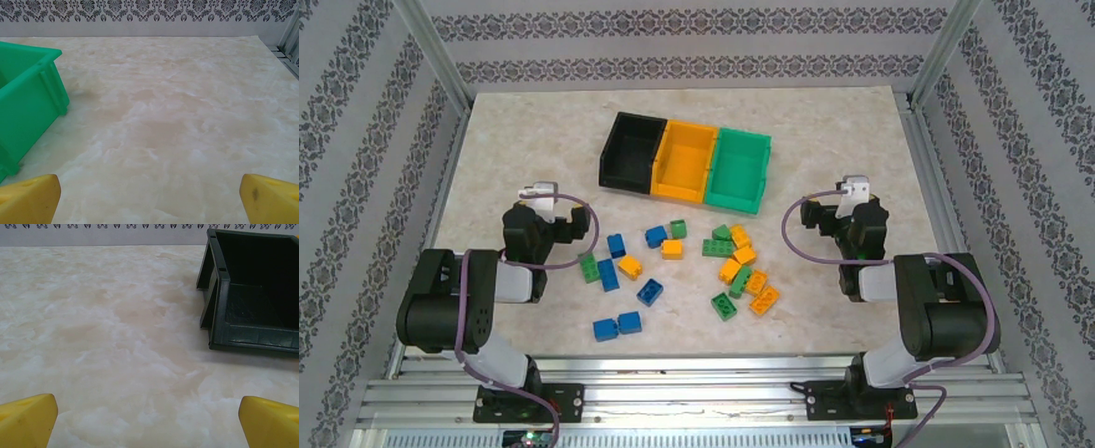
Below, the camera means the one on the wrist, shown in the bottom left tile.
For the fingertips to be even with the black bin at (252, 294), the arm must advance 21.7 cm.
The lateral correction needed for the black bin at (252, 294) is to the right.
